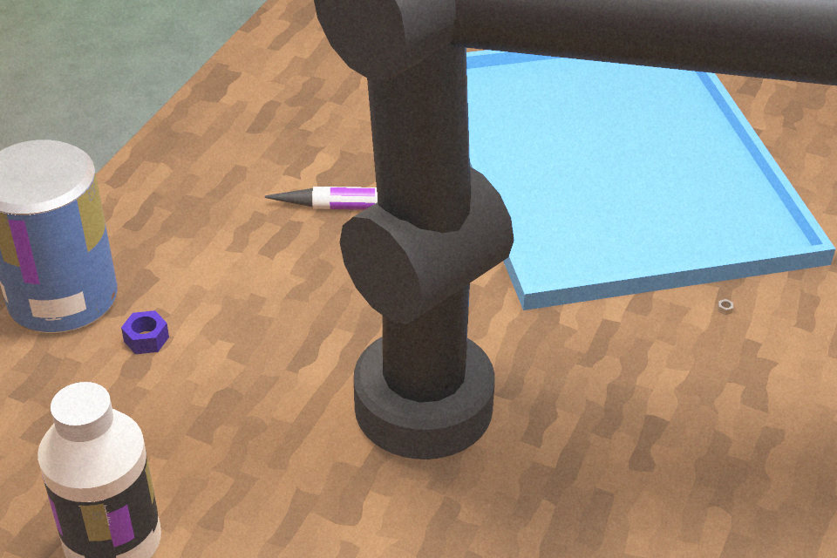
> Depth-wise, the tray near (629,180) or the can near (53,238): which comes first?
the can
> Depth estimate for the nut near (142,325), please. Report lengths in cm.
88.0 centimetres
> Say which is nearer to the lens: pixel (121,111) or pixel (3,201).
pixel (3,201)
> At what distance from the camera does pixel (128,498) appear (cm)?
70.6 centimetres
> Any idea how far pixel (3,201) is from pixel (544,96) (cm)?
46.2 centimetres
